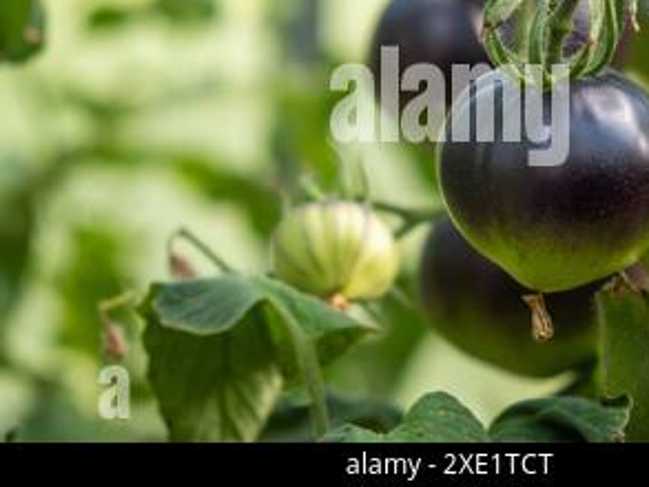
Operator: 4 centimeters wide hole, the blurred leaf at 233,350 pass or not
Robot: No.
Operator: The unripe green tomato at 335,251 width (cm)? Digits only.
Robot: 3.5
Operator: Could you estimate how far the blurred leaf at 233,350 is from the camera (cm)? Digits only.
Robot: 74.0
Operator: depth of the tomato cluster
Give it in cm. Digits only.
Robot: 64.1
